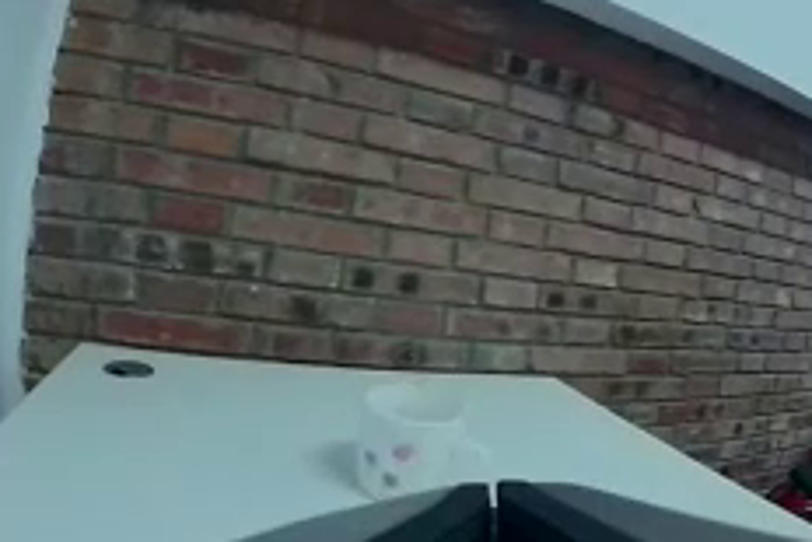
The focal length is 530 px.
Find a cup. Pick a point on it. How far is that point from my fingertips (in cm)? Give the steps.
Where the fingertips would meet: pixel (507, 483), depth ≈ 11.0 cm
Cup: pixel (411, 449), depth ≈ 44.2 cm
Forward = object depth − fingertip depth = 44.2 − 11.0 = 33.2 cm
Right of the fingertips ≈ -6.0 cm
Down from the fingertips ≈ 13.0 cm
Total distance = √(forward² + right² + down²) = √(33.2² + (-6.0)² + 13.0²) = 36.2 cm
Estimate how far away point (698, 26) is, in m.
0.892
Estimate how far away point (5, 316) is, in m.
0.595
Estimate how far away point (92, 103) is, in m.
0.658
